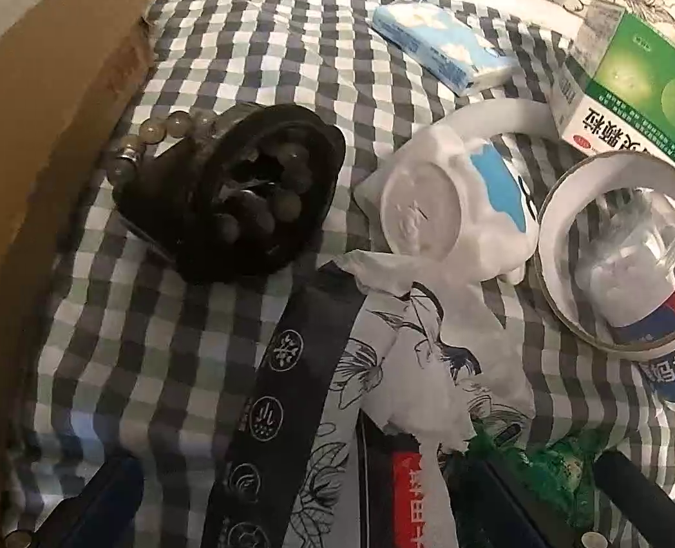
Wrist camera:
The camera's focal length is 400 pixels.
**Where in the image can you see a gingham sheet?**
[217, 19]

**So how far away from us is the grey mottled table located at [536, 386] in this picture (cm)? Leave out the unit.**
Not in this picture

